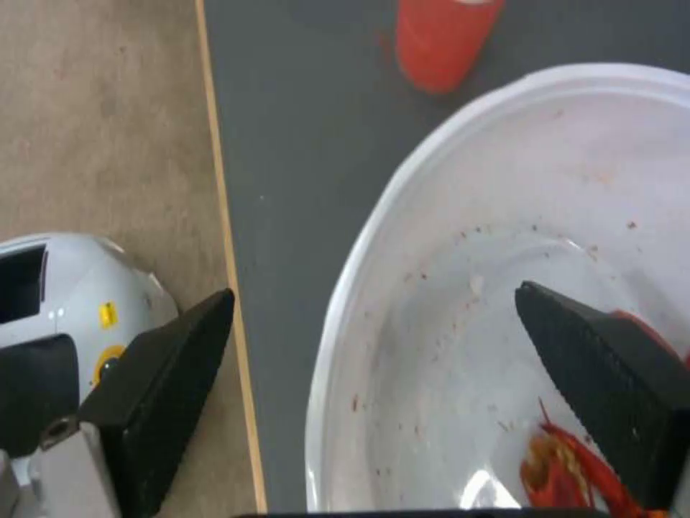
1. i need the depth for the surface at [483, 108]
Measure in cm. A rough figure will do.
Looks like 14 centimeters.
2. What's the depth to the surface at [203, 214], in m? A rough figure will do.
1.06 meters, roughly.
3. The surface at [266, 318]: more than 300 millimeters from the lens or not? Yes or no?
no
